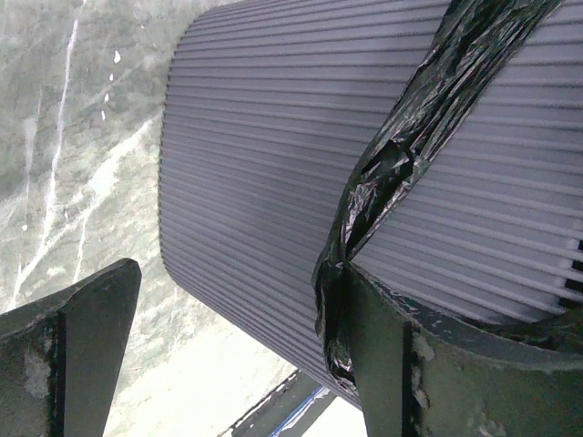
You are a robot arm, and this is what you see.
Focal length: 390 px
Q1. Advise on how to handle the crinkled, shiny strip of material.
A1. Grip it gently and avoid pulling hard, as it looks thin and could tear.

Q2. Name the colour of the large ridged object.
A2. Greyish purple

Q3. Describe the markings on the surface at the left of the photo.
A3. It is mottled with pale, whitish streaks like the veins in marble.

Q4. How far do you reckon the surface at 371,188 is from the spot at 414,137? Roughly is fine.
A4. 0.02 meters

